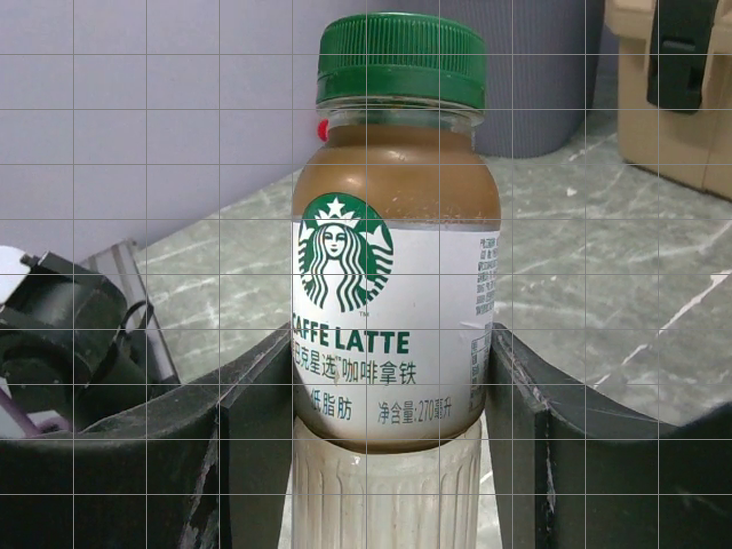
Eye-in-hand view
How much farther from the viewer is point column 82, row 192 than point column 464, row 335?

514 millimetres

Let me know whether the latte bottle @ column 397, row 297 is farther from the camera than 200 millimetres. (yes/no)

no

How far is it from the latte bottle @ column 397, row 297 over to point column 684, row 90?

425 millimetres

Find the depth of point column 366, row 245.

102 millimetres

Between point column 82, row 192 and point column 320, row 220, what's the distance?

618 millimetres

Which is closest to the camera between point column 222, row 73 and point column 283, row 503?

point column 283, row 503

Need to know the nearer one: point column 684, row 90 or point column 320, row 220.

point column 320, row 220

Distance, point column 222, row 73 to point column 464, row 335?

613 millimetres

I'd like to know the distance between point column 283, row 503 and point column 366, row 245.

67 millimetres

